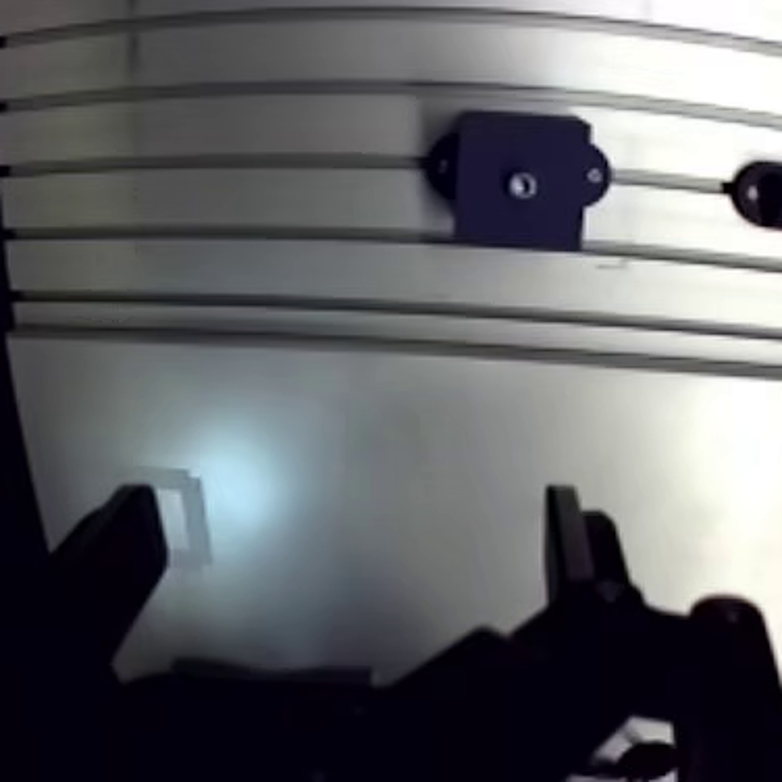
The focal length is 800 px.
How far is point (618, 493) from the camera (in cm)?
58.7
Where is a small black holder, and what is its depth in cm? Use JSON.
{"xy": [516, 167], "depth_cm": 43.5}
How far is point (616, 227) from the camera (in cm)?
51.7
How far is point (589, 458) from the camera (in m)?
0.576
